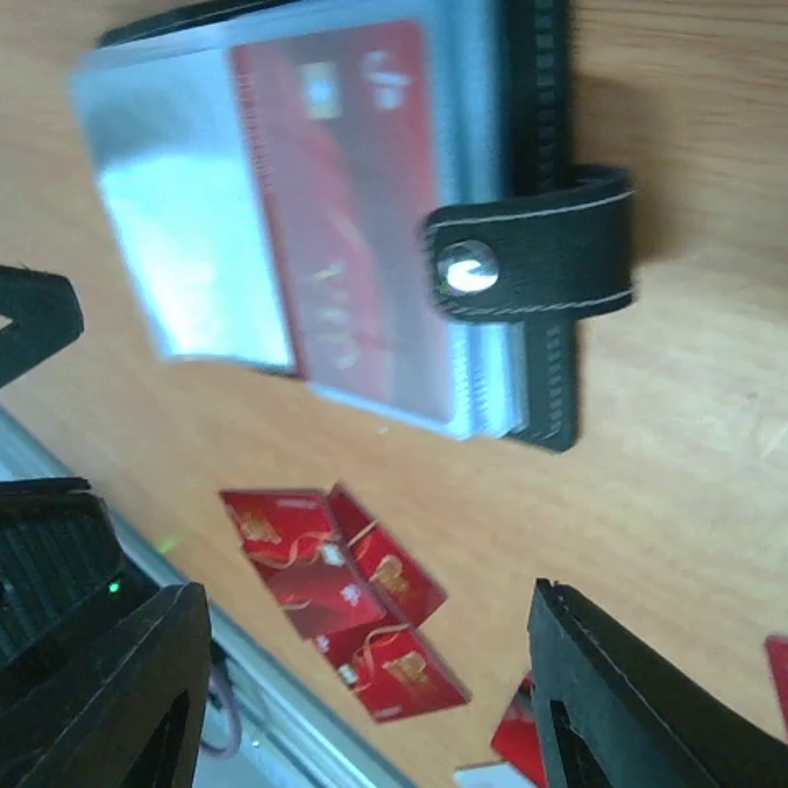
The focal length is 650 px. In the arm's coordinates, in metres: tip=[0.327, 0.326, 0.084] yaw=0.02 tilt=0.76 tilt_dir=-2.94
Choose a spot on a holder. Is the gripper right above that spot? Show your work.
Holder: pixel (542, 214)
Spot straight below the gripper: (595, 415)
Gap right in the image ≈ -0.007 m
Gap up in the image ≈ 0.048 m
Image right, in the arm's axes = (cos(yaw), sin(yaw)) = (cos(0.02), sin(0.02)) = (1.000, 0.020)
Image up, in the arm's axes = (-sin(yaw), cos(yaw)) = (-0.020, 1.000)
Move = gap right * image right + gap up * image up = -0.007 * (1.000, 0.020) + 0.048 * (-0.020, 1.000) = (-0.008, 0.048) m
New position = tip + move = (0.327, 0.326) + (-0.008, 0.048) = (0.319, 0.374) m
Distance to move = sqrt((-0.008)^2 + 0.048^2) = 0.049 m
Lined up (within 0.02 m)? 0.049 >= 0.02, so no
